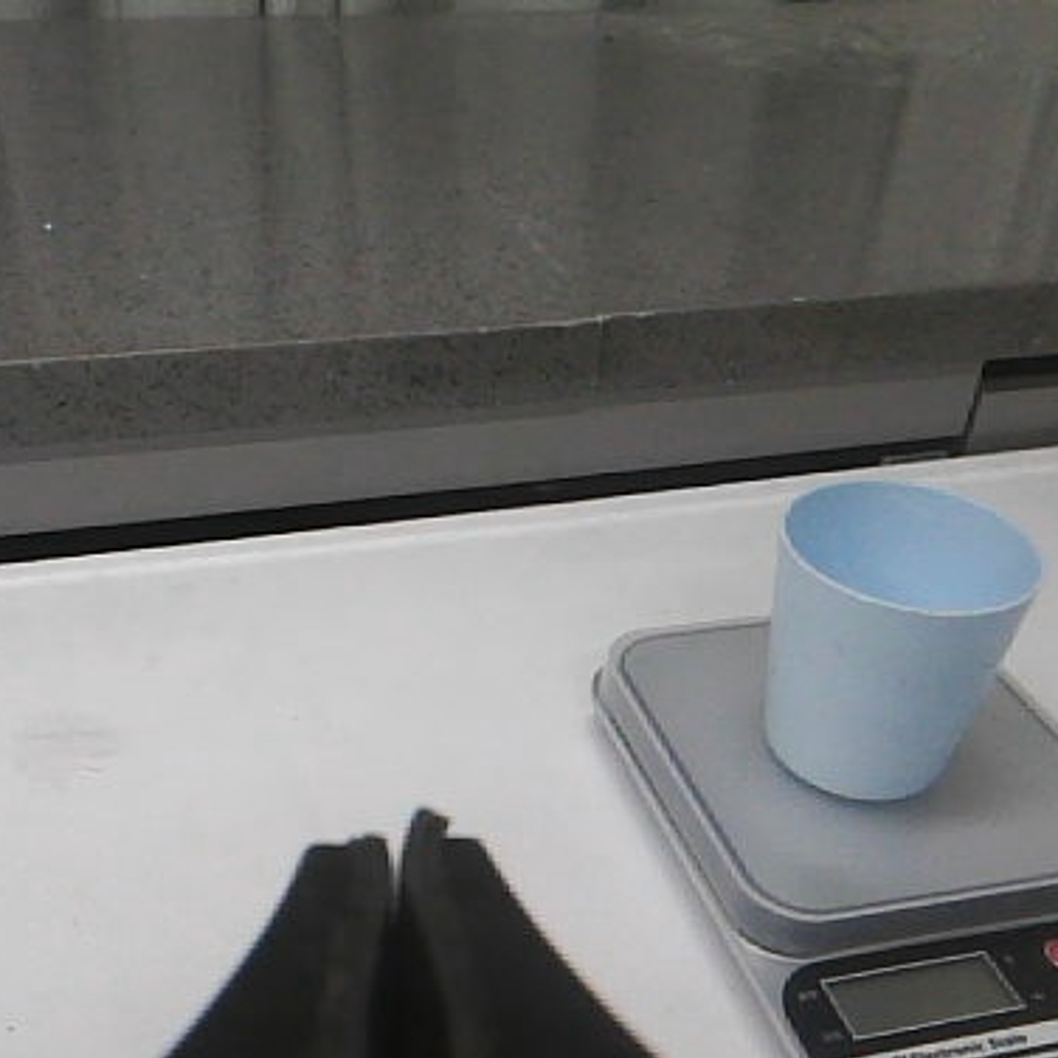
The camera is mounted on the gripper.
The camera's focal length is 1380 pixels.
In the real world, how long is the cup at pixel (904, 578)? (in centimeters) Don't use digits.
ten centimetres
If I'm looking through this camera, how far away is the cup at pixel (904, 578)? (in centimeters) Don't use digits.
forty-five centimetres
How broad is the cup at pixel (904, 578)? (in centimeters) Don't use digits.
seven centimetres
